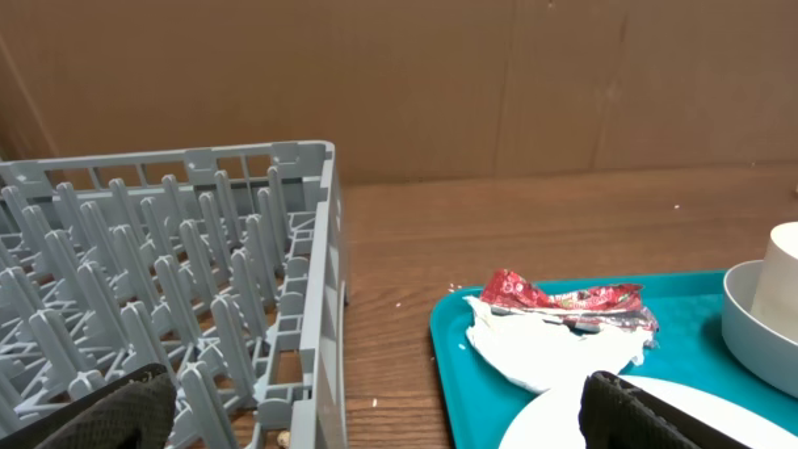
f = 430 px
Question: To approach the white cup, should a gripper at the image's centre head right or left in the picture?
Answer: right

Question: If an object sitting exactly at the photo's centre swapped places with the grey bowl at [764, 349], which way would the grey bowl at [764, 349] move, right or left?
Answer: left

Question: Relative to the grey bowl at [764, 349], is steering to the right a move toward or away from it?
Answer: toward

